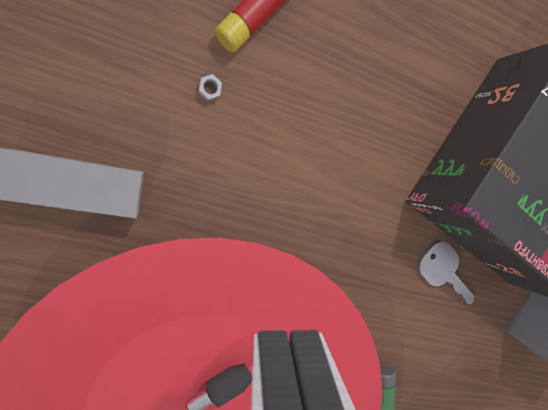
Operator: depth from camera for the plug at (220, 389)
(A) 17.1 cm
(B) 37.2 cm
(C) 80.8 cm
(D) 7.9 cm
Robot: A
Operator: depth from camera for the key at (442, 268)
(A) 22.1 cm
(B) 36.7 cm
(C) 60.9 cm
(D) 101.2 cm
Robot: A
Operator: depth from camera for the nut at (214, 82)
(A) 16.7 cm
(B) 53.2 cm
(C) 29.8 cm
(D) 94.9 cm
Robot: A
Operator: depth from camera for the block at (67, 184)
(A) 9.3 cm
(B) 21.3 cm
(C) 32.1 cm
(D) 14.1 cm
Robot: D
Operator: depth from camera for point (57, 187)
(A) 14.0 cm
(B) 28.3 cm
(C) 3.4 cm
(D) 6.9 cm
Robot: A
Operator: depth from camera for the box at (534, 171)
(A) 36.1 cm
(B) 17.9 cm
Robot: B
